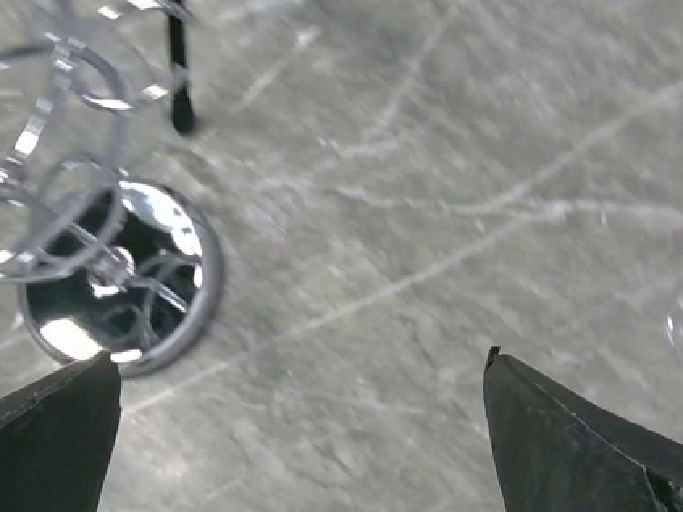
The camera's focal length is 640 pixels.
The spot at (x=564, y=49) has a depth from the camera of 485 millimeters.
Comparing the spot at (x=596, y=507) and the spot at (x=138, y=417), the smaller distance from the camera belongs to the spot at (x=596, y=507).
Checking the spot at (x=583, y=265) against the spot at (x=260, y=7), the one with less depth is the spot at (x=583, y=265).
